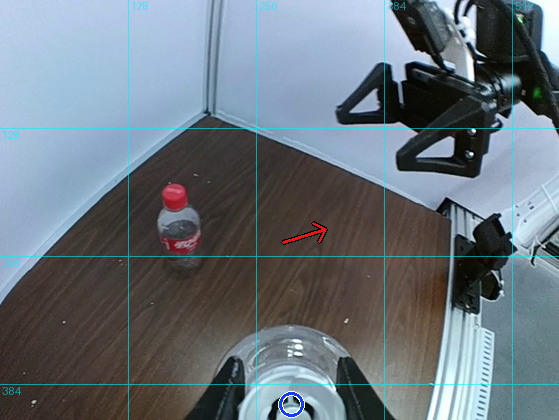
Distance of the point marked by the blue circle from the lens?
Approximately 75 mm.

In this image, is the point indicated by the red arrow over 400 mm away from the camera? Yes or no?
Yes.

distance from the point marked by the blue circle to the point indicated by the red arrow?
Approximately 494 mm.

